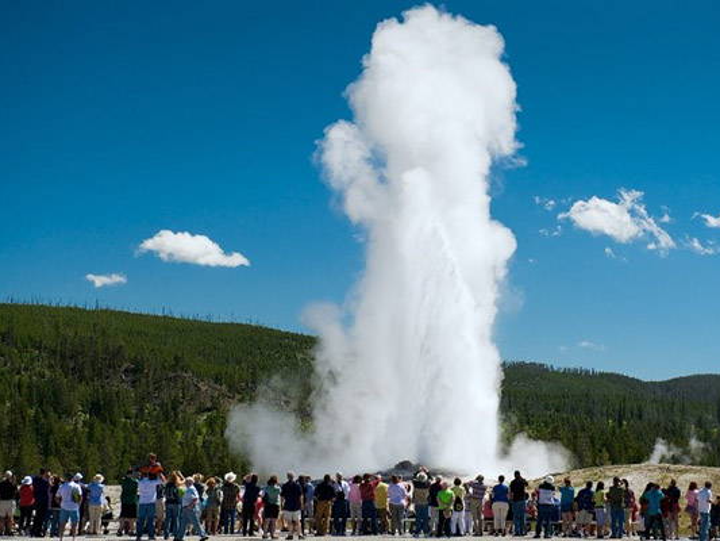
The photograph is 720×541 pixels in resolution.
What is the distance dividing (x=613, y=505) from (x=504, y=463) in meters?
21.2

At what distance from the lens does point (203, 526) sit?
2161 cm

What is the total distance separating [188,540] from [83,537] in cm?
227

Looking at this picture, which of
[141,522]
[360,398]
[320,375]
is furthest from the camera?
[320,375]

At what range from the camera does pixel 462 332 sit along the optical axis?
4411 cm

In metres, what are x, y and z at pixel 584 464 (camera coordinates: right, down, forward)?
(18.22, 15.78, 78.24)

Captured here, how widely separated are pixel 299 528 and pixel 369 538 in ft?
14.1

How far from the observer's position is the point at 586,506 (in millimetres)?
21173

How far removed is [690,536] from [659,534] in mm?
2064

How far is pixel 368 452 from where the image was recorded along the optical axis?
143 feet

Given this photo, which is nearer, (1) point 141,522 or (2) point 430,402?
(1) point 141,522

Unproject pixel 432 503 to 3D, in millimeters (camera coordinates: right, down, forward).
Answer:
(1552, 4959, 20543)

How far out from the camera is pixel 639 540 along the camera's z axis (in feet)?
68.3

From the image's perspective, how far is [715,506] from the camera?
2209cm

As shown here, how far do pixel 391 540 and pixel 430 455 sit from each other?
67.6 ft

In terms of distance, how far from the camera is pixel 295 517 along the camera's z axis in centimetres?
1923

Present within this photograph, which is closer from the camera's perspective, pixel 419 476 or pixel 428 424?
pixel 419 476

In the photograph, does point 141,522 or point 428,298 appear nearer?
point 141,522

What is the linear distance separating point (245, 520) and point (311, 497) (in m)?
2.27

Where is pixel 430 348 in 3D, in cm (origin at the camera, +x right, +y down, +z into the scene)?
(321, 356, 4409)

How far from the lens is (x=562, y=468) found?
156 ft

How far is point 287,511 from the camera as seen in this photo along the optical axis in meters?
19.2

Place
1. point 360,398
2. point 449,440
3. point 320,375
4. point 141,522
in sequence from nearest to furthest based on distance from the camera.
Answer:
point 141,522, point 449,440, point 360,398, point 320,375
